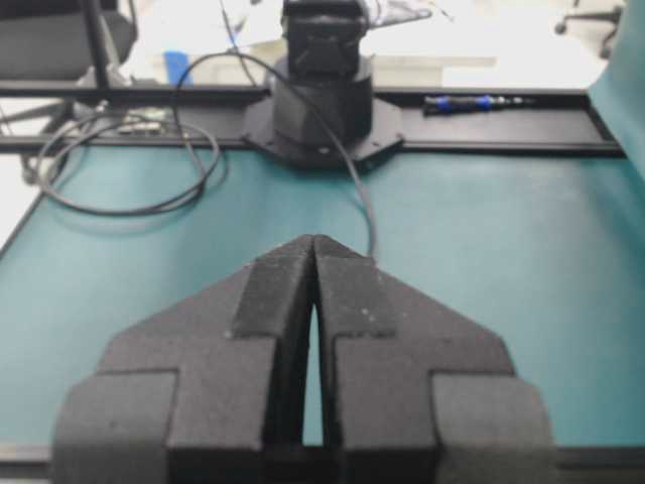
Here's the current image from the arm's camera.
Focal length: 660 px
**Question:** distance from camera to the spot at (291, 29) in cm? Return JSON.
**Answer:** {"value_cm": 68.6}

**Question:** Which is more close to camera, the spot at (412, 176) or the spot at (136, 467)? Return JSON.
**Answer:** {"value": "spot at (136, 467)"}

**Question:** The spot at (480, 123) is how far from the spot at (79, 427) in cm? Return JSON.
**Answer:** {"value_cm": 89.4}

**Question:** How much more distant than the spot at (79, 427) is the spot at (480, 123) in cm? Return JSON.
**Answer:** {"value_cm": 83.7}

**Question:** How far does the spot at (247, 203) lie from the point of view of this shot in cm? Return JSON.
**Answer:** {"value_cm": 72.0}

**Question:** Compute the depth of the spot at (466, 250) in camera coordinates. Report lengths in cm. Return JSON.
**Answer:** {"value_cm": 65.6}

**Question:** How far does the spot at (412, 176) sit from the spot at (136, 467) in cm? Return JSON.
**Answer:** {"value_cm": 74.1}

